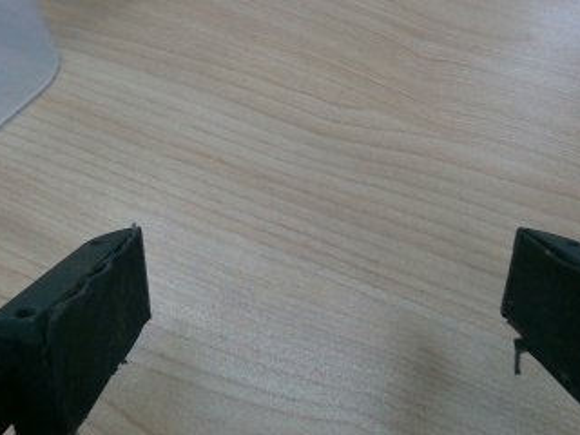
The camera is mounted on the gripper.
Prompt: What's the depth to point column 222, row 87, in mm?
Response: 165 mm.

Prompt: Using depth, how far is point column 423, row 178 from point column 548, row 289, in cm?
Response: 7.6 cm.

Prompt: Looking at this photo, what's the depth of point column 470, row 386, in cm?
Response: 11.0 cm.

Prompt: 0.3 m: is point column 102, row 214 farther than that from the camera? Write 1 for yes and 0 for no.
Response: 0

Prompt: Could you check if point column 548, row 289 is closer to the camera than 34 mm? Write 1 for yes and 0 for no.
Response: 0

